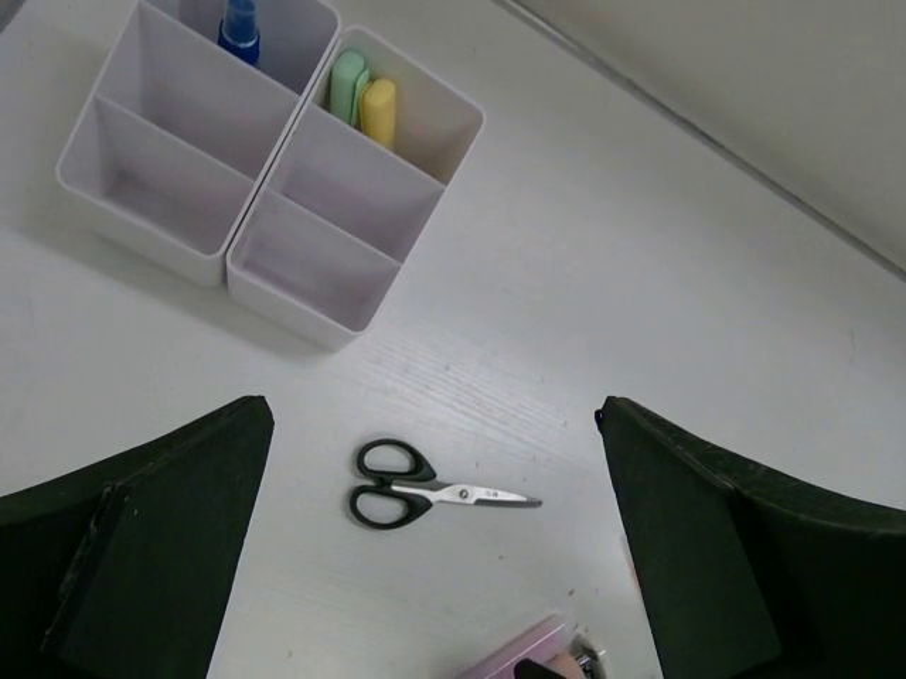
<question>From the camera's perspective, if the gripper moves sideways to knock the pink highlighter at 552,637 aside, is the gripper side farthest from the pink highlighter at 552,637 its right or left?</question>
<answer>left</answer>
<question>To keep the pink highlighter at 552,637 from colliding with the yellow highlighter at 378,98, which sideways direction in the image should it not be moved, left or right?</question>
<answer>left</answer>
<question>If the yellow highlighter at 378,98 were removed, would the number of items to the right of the gripper, from the camera's view, go down?</question>
<answer>no</answer>
